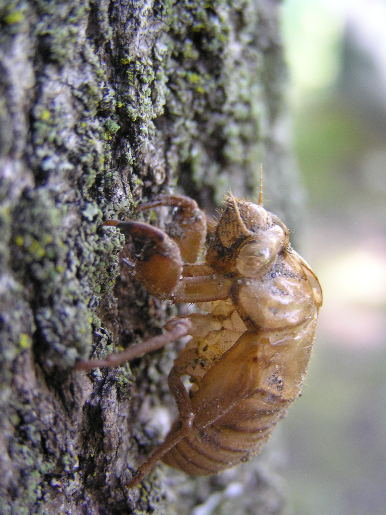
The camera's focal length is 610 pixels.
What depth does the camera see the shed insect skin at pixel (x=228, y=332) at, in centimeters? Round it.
Approximately 6 cm.
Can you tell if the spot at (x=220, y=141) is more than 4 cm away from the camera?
Yes.
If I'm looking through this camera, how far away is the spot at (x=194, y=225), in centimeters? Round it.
The depth is 6 cm.
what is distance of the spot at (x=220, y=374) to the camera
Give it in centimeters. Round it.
Roughly 6 cm.
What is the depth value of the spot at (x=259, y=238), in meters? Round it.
About 0.06 m from the camera.
